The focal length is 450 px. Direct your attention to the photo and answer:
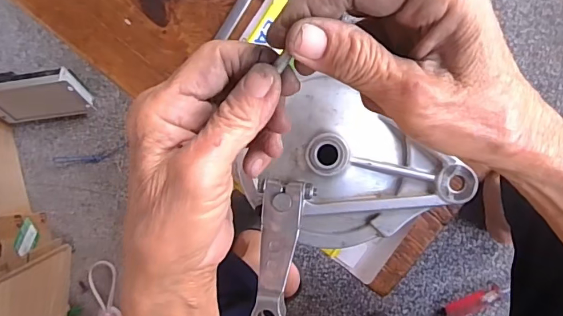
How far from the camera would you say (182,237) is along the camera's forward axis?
20.1cm

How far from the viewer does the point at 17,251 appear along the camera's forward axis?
75.4cm

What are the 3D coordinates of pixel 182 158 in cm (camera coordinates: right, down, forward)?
(-4.2, 0.0, 19.7)

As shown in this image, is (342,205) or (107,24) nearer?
(342,205)

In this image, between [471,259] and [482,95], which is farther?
[471,259]

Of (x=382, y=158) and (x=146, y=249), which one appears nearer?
(x=146, y=249)

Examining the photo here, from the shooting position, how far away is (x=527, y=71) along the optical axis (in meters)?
0.719

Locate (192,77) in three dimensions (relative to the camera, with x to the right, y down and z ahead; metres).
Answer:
(-0.040, -0.036, 0.210)

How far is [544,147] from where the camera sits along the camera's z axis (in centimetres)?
19.3

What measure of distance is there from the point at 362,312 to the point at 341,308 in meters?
0.037

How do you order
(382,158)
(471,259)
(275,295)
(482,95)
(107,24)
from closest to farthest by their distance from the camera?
(482,95)
(275,295)
(382,158)
(107,24)
(471,259)

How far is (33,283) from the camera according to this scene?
742 millimetres

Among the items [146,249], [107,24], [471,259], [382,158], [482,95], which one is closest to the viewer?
[482,95]

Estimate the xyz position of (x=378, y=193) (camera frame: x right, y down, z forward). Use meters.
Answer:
(0.070, 0.025, 0.318)

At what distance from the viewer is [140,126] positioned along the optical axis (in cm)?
20.7

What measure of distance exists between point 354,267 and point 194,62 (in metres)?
0.226

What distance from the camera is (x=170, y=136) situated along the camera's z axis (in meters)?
0.207

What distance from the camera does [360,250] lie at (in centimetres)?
36.5

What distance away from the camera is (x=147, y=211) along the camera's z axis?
20.3 cm

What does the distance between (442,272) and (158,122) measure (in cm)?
66.8

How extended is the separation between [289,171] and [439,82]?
164 mm

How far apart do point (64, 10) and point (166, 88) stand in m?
0.271

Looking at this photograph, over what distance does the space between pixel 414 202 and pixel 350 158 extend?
5.4 centimetres
